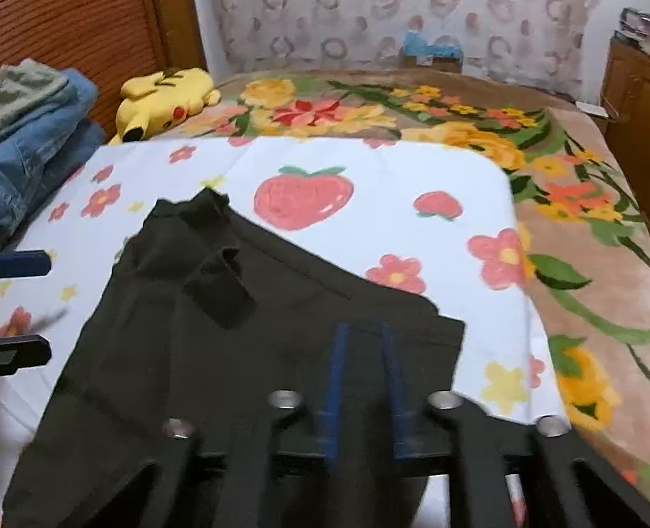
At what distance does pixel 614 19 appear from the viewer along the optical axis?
1.000 m

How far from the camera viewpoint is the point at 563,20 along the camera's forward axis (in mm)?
1124

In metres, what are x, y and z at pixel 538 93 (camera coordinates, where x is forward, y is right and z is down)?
(0.992, 0.752, -0.609)

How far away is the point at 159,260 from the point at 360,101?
97.6cm

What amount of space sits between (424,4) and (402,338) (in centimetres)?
187.4

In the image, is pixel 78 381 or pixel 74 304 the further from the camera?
pixel 74 304

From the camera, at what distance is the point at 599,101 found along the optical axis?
1336mm

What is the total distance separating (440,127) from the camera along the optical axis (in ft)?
2.822

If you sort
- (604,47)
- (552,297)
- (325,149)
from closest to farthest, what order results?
(325,149) < (552,297) < (604,47)

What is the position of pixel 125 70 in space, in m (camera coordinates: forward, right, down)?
(0.926, -0.694, -0.628)

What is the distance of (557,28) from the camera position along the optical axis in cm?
117.0

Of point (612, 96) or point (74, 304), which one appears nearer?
point (74, 304)

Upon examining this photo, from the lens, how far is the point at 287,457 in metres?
0.069

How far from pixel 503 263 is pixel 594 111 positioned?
185.0 centimetres

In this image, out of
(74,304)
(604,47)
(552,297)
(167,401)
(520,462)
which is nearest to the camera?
(520,462)

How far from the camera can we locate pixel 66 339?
198mm

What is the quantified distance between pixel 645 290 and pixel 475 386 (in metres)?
0.538

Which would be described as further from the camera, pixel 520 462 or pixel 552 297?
pixel 552 297

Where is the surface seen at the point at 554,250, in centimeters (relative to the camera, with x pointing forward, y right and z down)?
(51.0, 38.5, -1.9)

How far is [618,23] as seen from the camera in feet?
3.274

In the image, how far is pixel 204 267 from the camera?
19.9 cm

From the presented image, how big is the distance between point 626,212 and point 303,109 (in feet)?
3.055

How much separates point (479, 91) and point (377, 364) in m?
1.156
